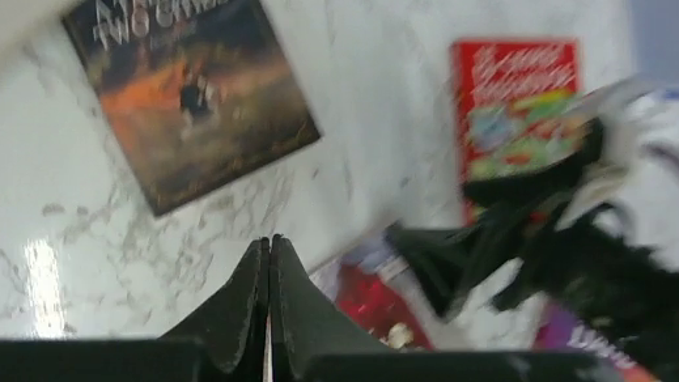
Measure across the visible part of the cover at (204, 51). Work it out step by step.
Physical span ≈ 14.1 cm
Endpoints: (100, 102), (267, 22)
Apparent span = √((267 − 100)² + (102 − 22)²) = 185 px
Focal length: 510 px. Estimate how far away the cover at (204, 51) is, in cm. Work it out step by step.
Distance = focal length × physical span / apparent span = 510 × 14.1 / 185 = 38.9 cm
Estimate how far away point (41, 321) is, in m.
0.381
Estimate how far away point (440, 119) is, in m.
0.473
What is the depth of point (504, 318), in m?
0.486
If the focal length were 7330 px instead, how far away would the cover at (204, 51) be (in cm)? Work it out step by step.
Distance = focal length × physical span / apparent span = 7330 × 14.1 / 185 = 558.7 cm
